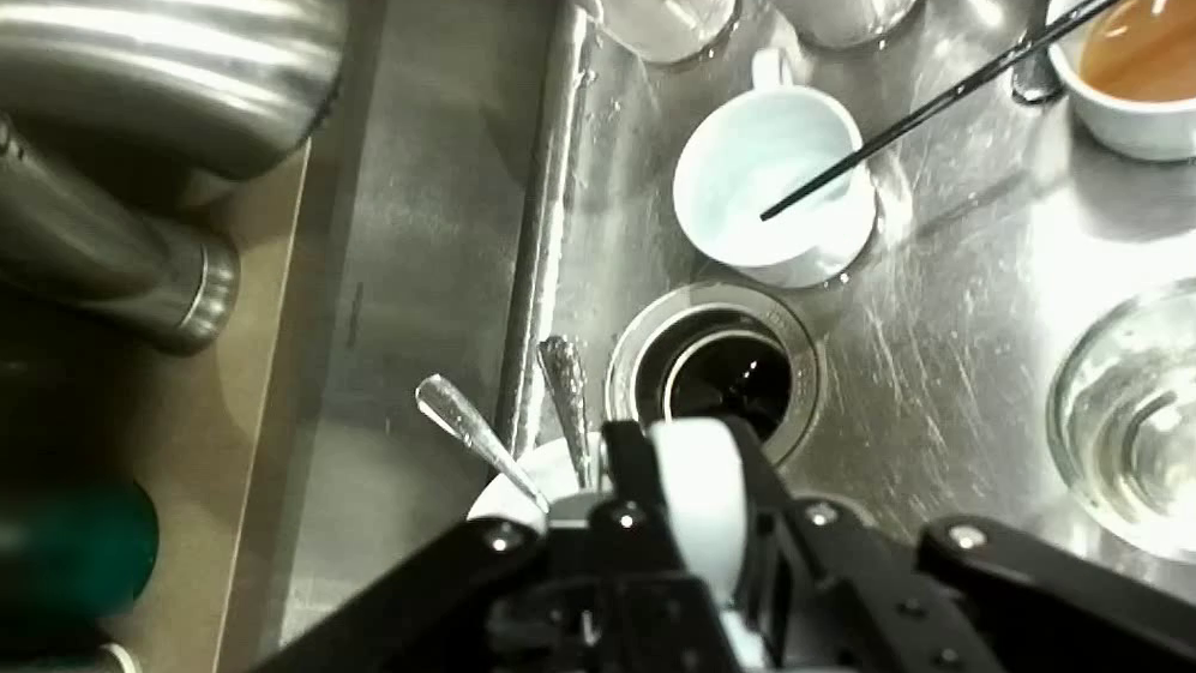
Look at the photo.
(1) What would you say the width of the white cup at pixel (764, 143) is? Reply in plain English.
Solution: A grasp on the white cup at pixel (764, 143) requires a jaw opening of about 0.101 m.
